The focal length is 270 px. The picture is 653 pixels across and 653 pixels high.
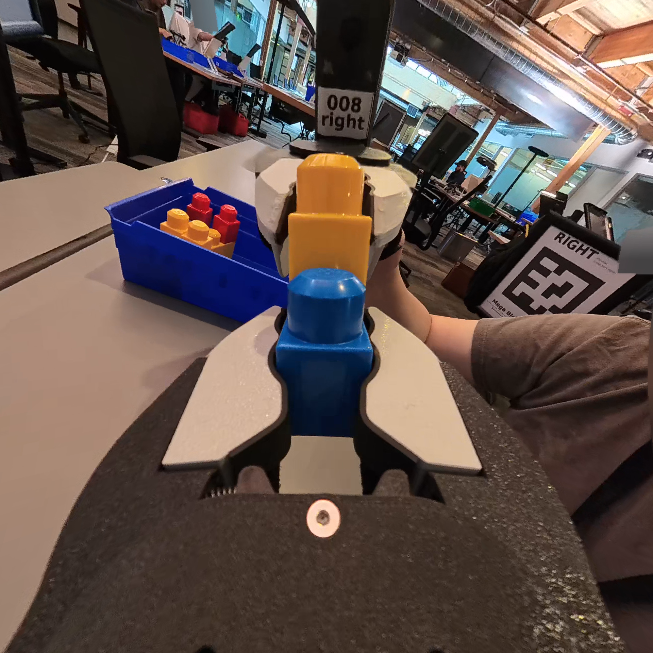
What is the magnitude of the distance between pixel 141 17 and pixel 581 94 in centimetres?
629.1

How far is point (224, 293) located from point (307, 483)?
0.848ft

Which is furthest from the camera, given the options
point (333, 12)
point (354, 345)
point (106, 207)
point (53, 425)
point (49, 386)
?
point (106, 207)

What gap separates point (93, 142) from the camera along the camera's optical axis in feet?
7.47

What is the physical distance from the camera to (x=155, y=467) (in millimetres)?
60

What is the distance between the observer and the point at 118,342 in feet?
1.02

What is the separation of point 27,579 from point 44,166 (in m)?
2.56

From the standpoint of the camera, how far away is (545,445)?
32.8 centimetres

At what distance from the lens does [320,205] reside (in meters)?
0.10

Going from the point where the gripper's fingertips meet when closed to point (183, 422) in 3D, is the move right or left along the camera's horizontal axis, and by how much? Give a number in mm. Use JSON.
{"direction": "left", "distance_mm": 36}

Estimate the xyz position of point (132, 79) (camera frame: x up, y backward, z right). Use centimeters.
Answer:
(89.4, -99.2, -70.2)

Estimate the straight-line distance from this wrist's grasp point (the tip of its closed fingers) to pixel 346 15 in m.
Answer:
0.17

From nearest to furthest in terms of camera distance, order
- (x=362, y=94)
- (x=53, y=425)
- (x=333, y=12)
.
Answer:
(x=333, y=12) → (x=362, y=94) → (x=53, y=425)

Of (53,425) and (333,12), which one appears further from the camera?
(53,425)

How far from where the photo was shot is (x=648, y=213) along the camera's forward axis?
4856mm

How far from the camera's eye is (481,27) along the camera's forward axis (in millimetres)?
4048

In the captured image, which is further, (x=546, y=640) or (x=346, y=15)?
(x=346, y=15)

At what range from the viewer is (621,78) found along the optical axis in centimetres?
417.1

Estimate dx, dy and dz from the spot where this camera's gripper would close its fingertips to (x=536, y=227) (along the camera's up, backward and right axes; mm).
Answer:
(244, -554, 535)

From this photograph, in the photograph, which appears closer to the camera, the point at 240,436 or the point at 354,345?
the point at 240,436

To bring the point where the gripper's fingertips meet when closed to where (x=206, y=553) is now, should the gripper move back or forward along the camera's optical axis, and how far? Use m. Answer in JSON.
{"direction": "back", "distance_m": 0.100}

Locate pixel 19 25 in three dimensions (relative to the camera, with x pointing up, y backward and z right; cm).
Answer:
(61.0, -55.6, -62.3)

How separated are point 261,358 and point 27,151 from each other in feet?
3.46

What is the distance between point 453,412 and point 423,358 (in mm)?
23

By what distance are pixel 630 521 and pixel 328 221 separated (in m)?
0.38

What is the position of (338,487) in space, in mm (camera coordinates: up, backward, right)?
(-172, -293, 13)

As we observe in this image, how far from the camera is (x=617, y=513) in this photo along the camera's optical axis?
0.848 feet
